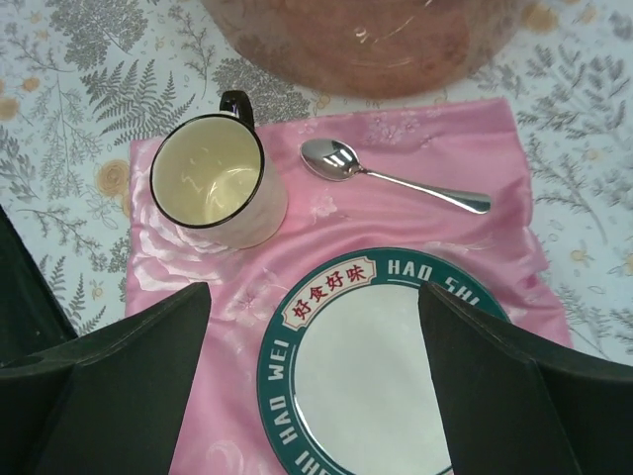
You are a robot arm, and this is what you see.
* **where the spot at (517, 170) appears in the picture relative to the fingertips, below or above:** Above.
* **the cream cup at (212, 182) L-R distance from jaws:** 9 centimeters left.
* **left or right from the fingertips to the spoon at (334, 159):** Right.
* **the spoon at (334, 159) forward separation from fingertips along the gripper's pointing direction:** 20 centimeters.
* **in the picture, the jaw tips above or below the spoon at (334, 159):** Below.
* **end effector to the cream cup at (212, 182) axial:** 17 centimeters.
